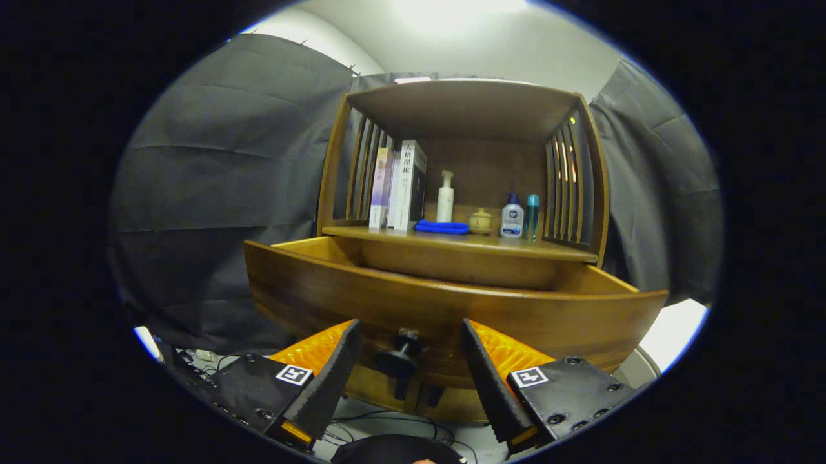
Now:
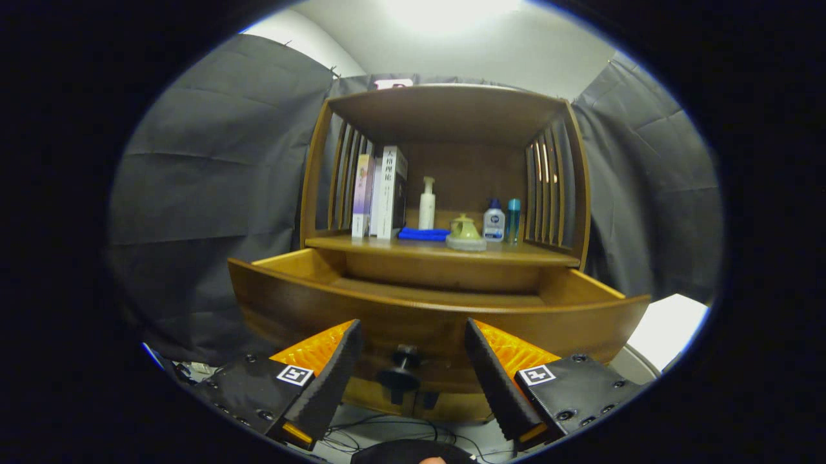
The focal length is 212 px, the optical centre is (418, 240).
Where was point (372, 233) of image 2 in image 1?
[389, 225]
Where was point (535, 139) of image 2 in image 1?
[553, 136]
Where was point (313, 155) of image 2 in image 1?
[333, 148]
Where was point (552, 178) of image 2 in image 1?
[571, 174]
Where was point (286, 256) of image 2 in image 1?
[301, 242]
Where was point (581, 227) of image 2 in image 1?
[599, 225]
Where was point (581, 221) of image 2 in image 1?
[599, 218]
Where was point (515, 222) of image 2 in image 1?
[534, 219]
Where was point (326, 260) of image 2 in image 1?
[342, 249]
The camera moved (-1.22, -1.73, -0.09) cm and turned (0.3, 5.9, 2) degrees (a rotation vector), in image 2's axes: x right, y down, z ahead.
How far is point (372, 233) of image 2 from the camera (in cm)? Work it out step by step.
In image 1: (389, 225)
Lens distortion: small
Without the rotation = (389, 225) rotated by (-0.3, -5.9, -2) degrees = (366, 227)
Parallax in x = 366 - 372 = -6 px, too small to triangulate
Estimated depth ≈ 55.0 cm
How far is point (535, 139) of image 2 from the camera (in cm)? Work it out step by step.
In image 1: (553, 136)
Lens distortion: too large to triangulate
Estimated depth ≈ 49.3 cm
